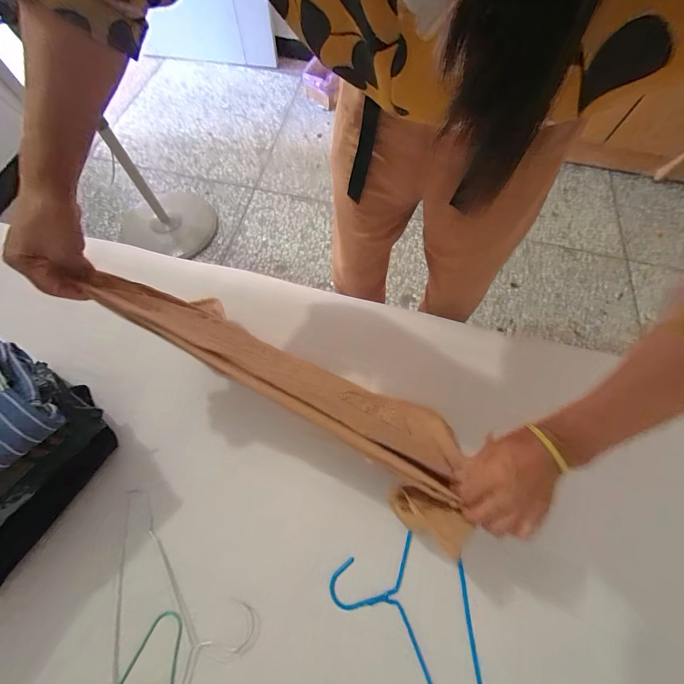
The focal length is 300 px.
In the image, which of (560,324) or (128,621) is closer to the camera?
(128,621)

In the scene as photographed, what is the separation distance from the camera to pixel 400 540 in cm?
47.0

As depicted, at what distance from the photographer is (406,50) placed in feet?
0.585

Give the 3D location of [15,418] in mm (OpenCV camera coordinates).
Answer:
(-385, 91, 353)

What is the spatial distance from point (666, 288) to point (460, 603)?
138.3 centimetres

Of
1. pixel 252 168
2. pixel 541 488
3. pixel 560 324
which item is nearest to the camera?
pixel 541 488

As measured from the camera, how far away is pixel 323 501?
493 mm

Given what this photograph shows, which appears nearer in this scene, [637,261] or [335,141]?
[335,141]

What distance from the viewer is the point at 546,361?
0.577m

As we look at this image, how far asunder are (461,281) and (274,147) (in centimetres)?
128.0

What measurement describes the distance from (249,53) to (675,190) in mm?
2091

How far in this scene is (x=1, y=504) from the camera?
38.3 cm

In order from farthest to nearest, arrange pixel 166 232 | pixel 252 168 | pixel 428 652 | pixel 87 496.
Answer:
pixel 252 168 → pixel 166 232 → pixel 87 496 → pixel 428 652

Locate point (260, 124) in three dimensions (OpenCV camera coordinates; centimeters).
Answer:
(-40.0, -106.8, 147.1)

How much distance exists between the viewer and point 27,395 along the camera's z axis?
36.3cm

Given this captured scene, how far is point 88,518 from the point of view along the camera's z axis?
48.0cm

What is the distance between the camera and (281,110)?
4.971ft

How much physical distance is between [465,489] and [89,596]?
558 millimetres

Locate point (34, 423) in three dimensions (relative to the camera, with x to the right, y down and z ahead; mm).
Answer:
(-376, 99, 367)

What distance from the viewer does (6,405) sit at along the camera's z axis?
352mm

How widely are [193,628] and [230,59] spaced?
216.6 centimetres

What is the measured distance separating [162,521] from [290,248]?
1028mm

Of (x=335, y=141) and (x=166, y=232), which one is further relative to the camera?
(x=166, y=232)
